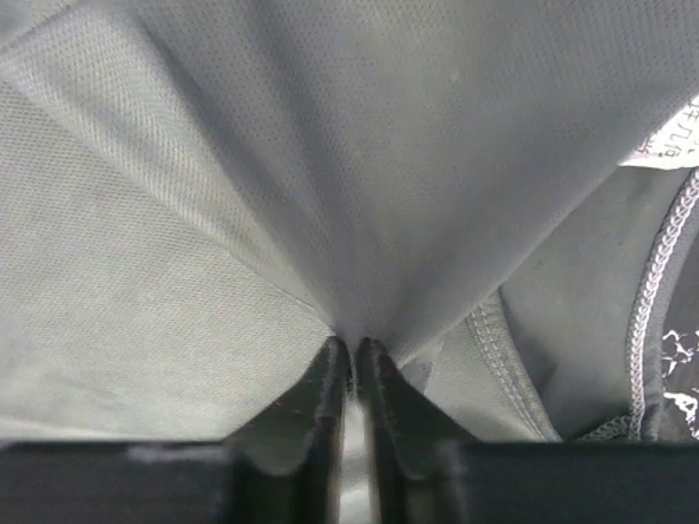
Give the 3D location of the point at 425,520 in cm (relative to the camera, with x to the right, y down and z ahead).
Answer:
(0.7, 2.3, 4.8)

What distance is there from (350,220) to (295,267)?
0.074 ft

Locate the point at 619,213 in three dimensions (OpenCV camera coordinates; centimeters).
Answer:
(7.6, -1.4, 15.1)

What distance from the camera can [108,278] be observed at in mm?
186

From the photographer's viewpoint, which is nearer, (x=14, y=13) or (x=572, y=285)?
(x=14, y=13)

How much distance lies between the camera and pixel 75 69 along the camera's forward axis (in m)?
0.141

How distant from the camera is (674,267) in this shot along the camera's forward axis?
0.158 meters

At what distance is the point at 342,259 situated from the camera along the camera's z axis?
16.8 cm

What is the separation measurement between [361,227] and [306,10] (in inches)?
2.40

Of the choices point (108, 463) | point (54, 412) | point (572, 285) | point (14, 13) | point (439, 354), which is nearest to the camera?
point (108, 463)

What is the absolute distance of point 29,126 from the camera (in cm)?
16.1

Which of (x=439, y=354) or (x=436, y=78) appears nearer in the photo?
(x=436, y=78)

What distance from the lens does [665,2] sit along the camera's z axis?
0.121 meters

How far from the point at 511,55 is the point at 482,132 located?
0.020 metres

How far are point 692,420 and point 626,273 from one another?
77 mm

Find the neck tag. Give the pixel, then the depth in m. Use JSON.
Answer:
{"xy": [685, 130], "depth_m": 0.136}

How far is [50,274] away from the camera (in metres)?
0.186

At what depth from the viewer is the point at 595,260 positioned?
0.524 feet
